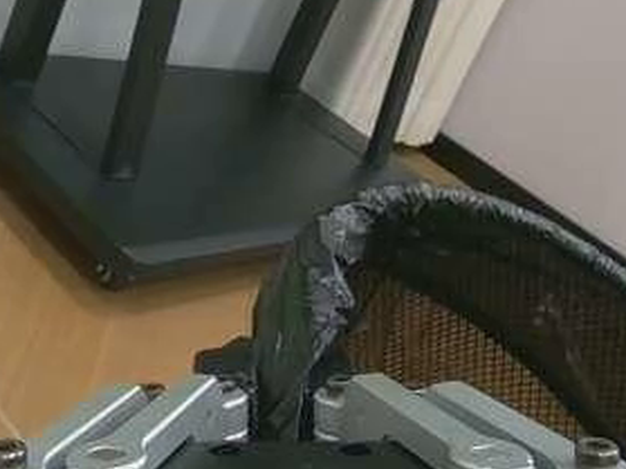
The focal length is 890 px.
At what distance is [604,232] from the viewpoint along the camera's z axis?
64.51 inches

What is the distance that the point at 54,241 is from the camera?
0.93 m

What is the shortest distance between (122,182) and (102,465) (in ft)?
2.63

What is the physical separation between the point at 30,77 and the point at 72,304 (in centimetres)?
31.9

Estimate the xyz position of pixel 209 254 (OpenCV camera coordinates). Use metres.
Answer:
(-0.105, 0.019, 0.888)

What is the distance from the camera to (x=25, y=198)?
974 millimetres

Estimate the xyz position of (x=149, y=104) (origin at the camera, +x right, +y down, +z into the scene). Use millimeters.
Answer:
(-171, -136, 905)

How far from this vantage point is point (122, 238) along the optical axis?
32.63 inches

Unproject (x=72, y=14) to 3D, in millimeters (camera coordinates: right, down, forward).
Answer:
(-329, -301, 1169)

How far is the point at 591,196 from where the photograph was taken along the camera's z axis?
1.66 m

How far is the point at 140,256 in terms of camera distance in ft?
2.69

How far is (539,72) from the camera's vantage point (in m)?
1.69

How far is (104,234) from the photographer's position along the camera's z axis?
2.697ft

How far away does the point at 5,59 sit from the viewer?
3.272 ft

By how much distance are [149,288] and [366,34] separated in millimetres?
689
